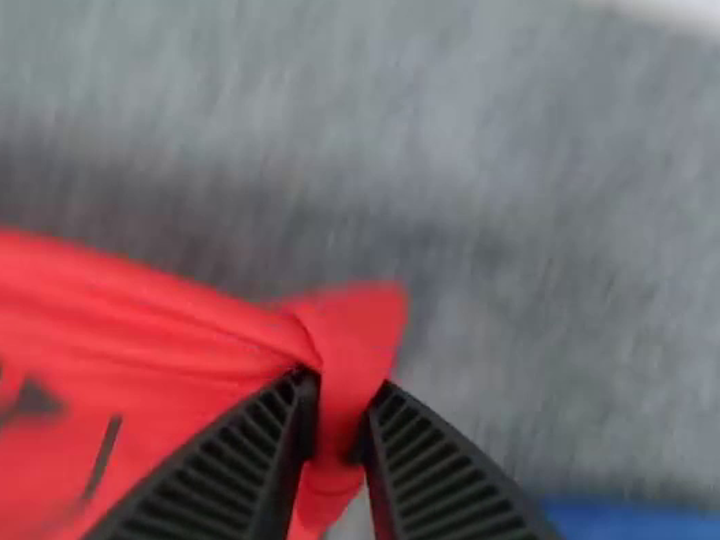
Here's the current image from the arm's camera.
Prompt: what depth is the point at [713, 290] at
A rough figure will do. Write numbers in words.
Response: two hundred ninety-two millimetres

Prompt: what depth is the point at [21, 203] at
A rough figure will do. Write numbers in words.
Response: two hundred fifty-one millimetres

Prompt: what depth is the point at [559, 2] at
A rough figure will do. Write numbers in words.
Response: three hundred three millimetres

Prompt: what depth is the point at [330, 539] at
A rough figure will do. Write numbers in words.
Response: two hundred forty-eight millimetres

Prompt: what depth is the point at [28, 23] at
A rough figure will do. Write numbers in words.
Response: two hundred sixty-three millimetres

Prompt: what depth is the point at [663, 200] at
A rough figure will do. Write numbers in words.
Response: two hundred ninety-five millimetres

